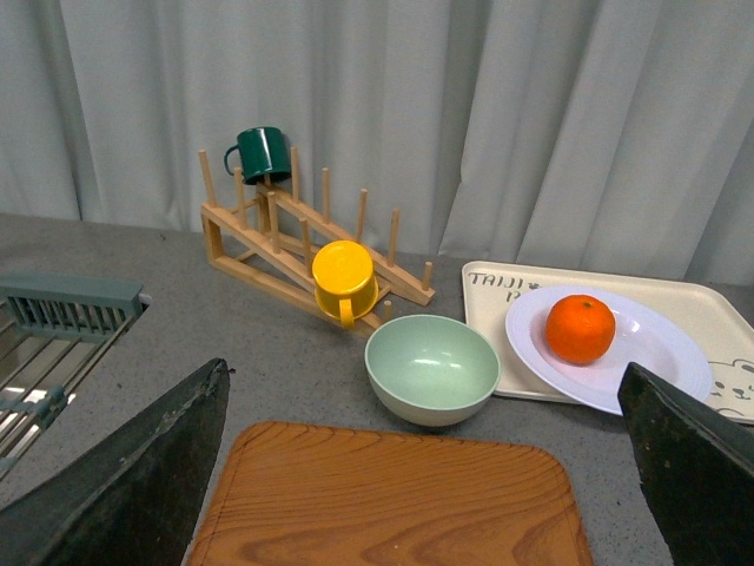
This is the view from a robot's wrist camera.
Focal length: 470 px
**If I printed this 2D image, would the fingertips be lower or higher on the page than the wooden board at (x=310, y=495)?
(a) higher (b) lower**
(a)

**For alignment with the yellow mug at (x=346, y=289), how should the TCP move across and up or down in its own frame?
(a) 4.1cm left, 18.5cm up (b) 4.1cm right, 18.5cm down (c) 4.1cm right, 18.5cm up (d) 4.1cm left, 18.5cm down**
(d)

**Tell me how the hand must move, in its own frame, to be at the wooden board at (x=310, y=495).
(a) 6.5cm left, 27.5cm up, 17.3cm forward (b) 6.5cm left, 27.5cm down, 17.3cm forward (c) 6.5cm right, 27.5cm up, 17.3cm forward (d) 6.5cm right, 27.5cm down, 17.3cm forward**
(b)

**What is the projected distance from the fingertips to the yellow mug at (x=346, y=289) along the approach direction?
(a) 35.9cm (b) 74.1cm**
(a)

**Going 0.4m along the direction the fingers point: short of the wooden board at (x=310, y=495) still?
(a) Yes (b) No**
(b)

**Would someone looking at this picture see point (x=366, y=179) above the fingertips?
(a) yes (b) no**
(a)

